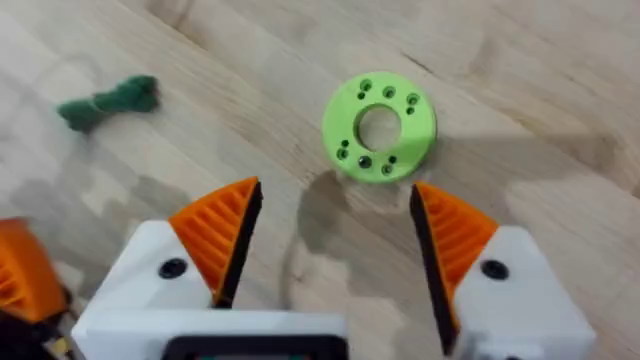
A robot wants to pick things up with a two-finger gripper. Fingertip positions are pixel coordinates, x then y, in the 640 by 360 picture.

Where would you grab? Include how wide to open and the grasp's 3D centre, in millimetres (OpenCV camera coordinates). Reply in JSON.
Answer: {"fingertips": [[107, 86], [119, 124]], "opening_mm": 39, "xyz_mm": [-205, -67, 355]}

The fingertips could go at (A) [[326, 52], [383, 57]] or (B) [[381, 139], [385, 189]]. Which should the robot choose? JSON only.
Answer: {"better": "B", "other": "misses"}

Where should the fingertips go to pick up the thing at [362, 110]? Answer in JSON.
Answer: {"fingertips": [[329, 172], [377, 130]]}

